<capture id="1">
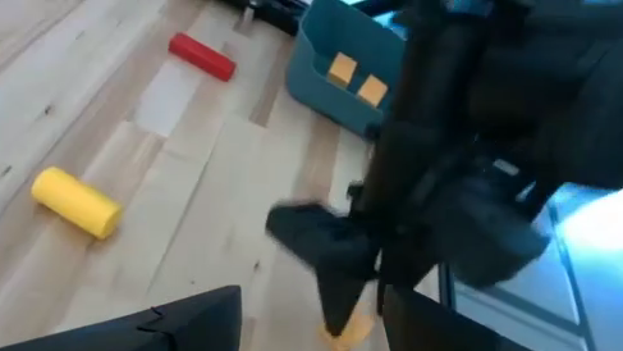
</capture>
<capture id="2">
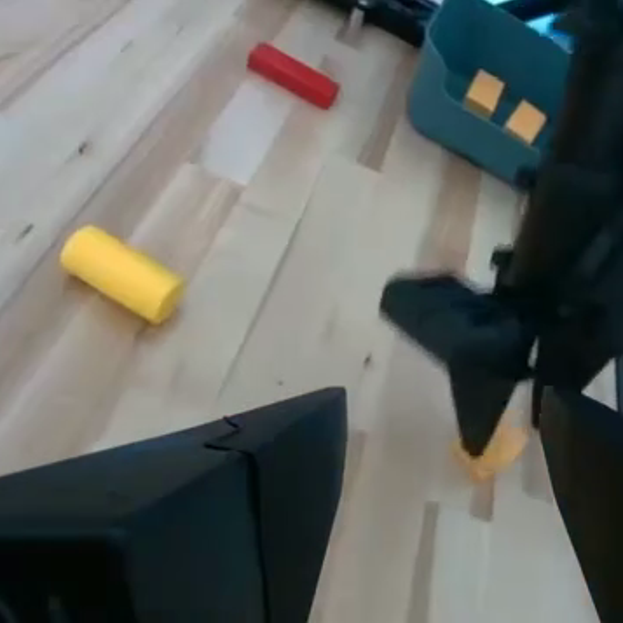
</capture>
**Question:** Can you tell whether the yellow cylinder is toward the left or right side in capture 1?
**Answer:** left

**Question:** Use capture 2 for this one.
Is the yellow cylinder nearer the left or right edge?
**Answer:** left

